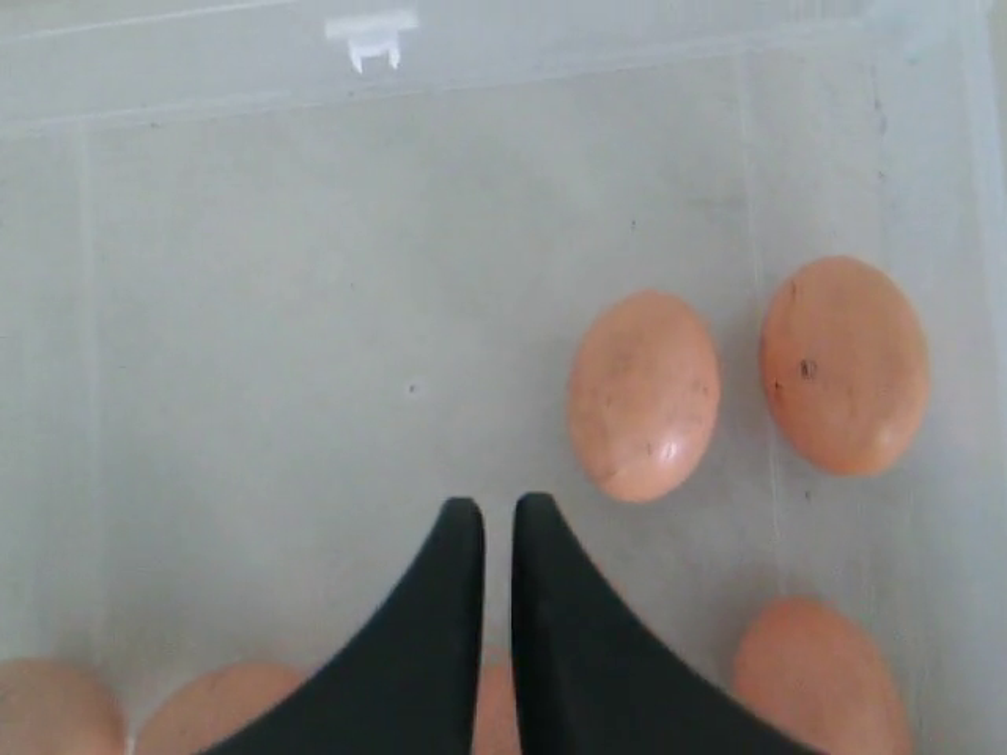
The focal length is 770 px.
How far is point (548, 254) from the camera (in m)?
0.261
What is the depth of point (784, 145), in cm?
25.4
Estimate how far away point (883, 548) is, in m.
0.241
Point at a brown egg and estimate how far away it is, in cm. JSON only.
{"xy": [844, 360], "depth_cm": 20.5}
